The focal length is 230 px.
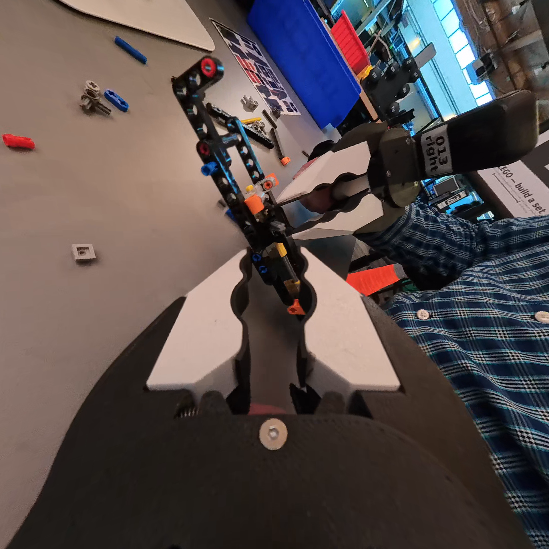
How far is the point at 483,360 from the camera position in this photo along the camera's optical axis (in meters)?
0.20

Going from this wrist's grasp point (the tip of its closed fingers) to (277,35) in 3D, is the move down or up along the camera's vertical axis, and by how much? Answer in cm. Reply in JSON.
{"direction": "up", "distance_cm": 48.4}

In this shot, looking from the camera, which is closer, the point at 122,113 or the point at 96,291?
the point at 96,291

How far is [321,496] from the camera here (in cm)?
4.1

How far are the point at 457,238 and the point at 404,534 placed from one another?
0.40 meters

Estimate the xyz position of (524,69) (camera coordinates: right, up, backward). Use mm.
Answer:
(4551, 3743, -4197)

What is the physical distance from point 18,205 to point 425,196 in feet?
15.97

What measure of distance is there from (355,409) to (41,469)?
0.373 ft

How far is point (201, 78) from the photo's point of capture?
0.323 feet

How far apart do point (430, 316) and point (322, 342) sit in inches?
9.35

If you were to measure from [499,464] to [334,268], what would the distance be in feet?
0.74

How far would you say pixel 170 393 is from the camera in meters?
0.06

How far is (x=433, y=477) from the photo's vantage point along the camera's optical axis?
43 millimetres

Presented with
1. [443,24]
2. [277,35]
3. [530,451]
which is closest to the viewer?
[530,451]

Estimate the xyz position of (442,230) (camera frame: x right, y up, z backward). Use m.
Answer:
(0.245, 0.064, -0.335)

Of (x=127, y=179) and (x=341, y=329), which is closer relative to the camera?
(x=341, y=329)

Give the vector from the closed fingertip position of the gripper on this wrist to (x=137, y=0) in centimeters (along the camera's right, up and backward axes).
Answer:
(-13.8, 26.0, -8.0)

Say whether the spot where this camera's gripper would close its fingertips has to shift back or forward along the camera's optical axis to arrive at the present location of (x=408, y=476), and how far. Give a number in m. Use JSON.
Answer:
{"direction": "back", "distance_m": 0.108}

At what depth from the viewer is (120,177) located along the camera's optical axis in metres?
0.15

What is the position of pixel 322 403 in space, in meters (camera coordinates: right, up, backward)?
(0.012, -0.032, -0.058)

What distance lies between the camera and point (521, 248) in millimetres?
305

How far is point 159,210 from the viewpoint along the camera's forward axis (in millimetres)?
161

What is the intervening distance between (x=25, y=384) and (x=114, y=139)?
0.496ft

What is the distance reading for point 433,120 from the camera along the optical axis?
460.3 centimetres

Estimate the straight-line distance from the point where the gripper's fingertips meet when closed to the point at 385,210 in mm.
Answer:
135

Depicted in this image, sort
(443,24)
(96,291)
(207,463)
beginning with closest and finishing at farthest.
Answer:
(207,463)
(96,291)
(443,24)
